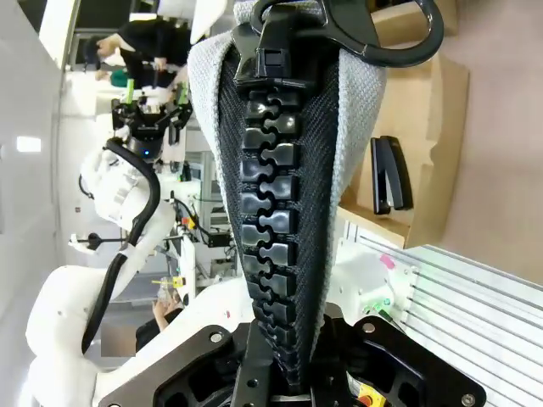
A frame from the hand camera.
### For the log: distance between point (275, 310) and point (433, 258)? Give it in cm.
44.4 cm

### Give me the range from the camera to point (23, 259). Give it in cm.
245.4 cm

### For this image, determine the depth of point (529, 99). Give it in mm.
279 mm

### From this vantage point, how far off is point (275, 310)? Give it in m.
0.077 m

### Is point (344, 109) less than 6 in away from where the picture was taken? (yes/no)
yes

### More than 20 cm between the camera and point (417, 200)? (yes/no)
yes

